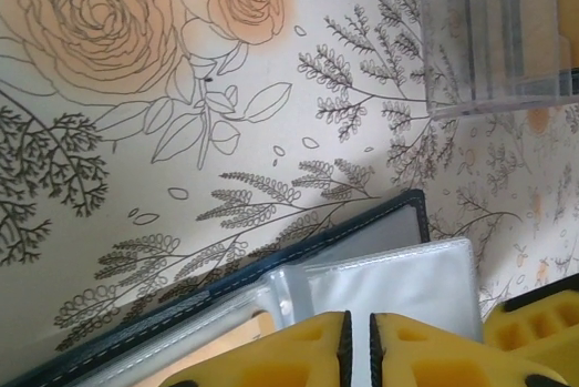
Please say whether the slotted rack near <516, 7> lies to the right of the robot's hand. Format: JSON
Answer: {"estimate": true}
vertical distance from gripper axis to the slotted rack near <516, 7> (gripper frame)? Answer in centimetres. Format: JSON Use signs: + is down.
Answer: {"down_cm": -5.6}
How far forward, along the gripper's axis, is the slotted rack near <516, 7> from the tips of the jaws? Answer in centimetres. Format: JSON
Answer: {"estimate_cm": 12.9}
